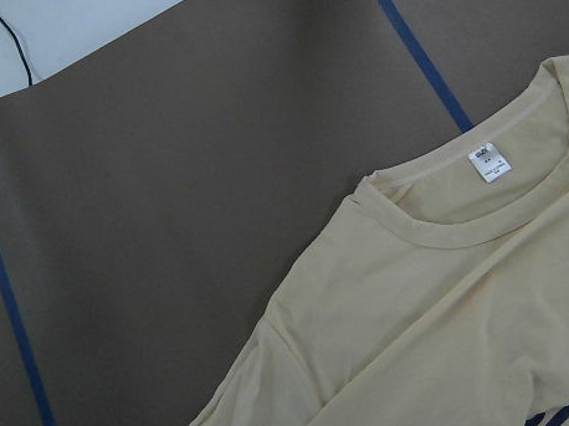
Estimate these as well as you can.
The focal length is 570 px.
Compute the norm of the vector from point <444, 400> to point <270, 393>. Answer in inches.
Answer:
Straight line: 4.9 in.
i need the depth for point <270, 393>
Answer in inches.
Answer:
Close to 17.2 in.
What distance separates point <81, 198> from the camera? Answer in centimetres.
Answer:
Its depth is about 49.9 cm.
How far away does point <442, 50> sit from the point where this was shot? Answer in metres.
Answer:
Depth: 0.470 m.
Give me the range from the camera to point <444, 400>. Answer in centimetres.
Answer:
41.6 cm, roughly.
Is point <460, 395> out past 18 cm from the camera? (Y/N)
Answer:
Y.
